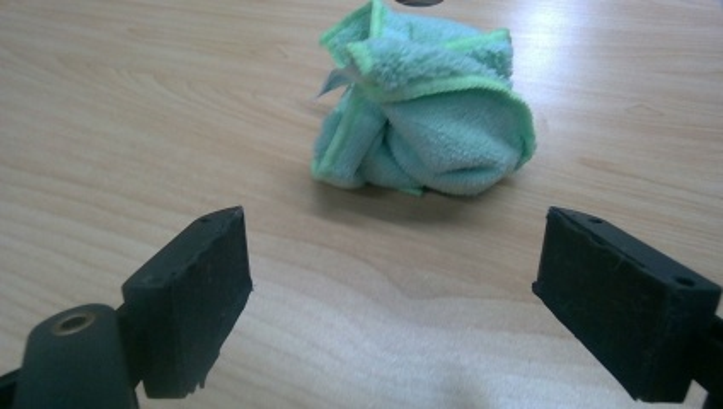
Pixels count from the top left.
(1) Depth of the spot at pixel (292,299) from the viewer? Tell me briefly.
Solution: Somewhere near 16.0 cm.
(2) Distance from camera to the spot at pixel (358,345): does it exceed 6.3 cm?
Solution: yep
(3) What's the distance from my viewpoint to the cloth seen at (427,106)? Tell me briefly.
Solution: I'd say 15.8 cm.
(4) The spot at pixel (280,297) — depth? Tell me briefly.
Solution: Close to 16.1 cm.
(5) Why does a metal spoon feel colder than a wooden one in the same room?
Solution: Metal conducts heat away from your hand faster than wood does.
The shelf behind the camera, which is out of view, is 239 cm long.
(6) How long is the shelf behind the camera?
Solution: 239 cm
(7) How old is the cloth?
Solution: Can't tell from the photo
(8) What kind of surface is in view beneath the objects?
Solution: A light wood-grain surface
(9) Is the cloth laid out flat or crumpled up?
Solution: Crumpled up
